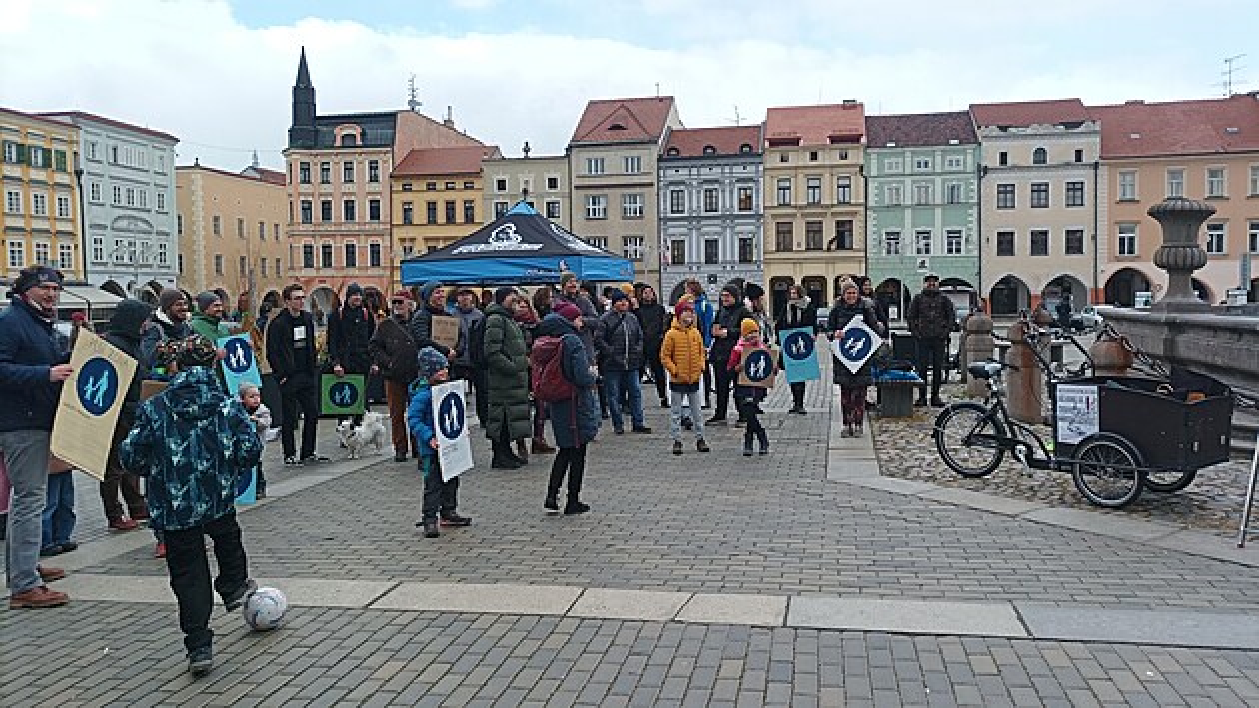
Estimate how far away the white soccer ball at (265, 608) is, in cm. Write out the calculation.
Edge pixels: (242, 608), (288, 608)
True size ≈ 25.6 cm
Size in pixels = 288 − 242 = 46 px
Focal length ≈ 1070 px
Distance from the camera = focal length × true size / size in pixels = 1070 × 25.6 / 46 = 595.5 cm
